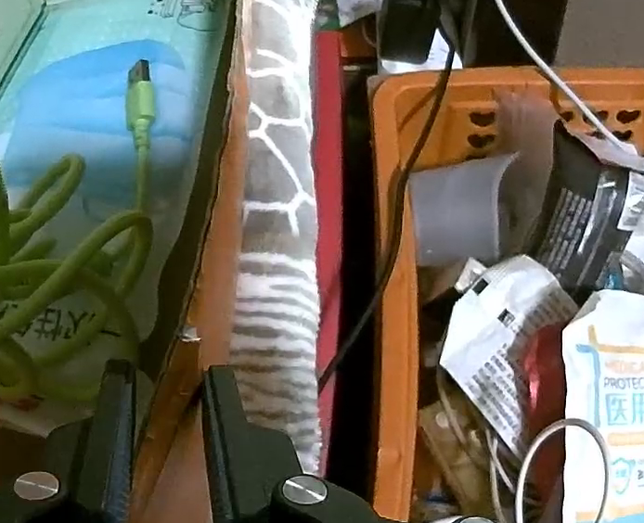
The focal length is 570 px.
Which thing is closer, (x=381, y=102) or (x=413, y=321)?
(x=413, y=321)

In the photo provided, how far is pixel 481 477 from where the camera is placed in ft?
0.862

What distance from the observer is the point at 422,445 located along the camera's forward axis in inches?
11.31

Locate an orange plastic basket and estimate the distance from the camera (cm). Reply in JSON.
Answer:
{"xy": [394, 264], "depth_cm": 28.4}

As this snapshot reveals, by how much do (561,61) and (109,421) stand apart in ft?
1.602

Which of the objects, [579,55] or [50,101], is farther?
[579,55]

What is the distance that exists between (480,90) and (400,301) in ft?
0.454

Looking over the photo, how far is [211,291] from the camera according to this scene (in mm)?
128

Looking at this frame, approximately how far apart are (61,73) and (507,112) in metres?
0.251

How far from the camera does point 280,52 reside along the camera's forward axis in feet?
0.863

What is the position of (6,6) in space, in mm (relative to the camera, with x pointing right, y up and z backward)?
(-151, 129, -232)

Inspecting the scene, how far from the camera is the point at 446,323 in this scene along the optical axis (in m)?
0.297

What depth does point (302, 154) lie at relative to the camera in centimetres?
24.7

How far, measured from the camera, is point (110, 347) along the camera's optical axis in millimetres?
181

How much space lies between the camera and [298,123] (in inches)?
9.93

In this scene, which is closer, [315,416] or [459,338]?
[315,416]

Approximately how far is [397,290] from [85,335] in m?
0.156

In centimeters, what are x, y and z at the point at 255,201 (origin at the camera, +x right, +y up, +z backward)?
(-2.6, 2.3, -22.3)
